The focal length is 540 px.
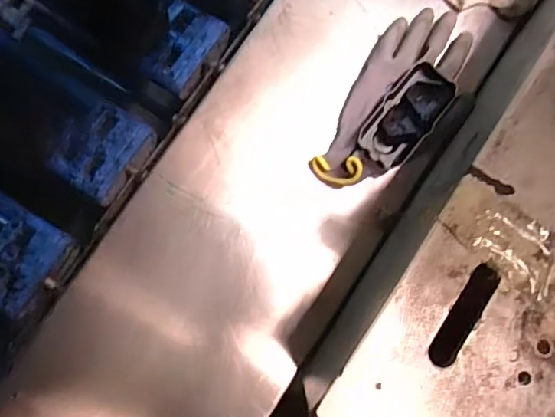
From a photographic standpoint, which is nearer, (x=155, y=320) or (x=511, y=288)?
(x=511, y=288)

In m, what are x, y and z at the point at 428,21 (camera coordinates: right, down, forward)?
(0.156, -0.193, 0.552)

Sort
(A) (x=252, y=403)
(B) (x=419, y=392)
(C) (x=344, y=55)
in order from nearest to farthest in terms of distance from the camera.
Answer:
(B) (x=419, y=392) < (A) (x=252, y=403) < (C) (x=344, y=55)

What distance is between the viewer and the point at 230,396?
516 millimetres

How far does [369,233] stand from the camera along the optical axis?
1.758ft

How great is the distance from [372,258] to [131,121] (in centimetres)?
28.8

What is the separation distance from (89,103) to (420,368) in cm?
43.0

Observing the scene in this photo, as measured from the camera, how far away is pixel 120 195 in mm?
567

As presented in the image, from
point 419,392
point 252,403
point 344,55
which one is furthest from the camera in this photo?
point 344,55

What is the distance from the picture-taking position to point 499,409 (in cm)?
36.4

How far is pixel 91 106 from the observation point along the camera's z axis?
1.901ft

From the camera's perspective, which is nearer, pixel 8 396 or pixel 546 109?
pixel 546 109

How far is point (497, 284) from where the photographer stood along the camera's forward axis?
0.375m

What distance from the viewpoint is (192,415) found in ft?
1.696

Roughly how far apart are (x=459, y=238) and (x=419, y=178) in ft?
0.560

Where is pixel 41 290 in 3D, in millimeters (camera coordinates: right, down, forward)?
(-237, 82, 560)

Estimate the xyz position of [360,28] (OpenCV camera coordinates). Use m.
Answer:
(0.089, -0.191, 0.572)

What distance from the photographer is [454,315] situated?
0.374m

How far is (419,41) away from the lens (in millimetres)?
543

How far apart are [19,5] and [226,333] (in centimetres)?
58.0

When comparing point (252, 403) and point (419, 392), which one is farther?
point (252, 403)

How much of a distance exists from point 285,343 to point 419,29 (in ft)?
1.129

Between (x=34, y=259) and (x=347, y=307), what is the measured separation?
1.030 feet
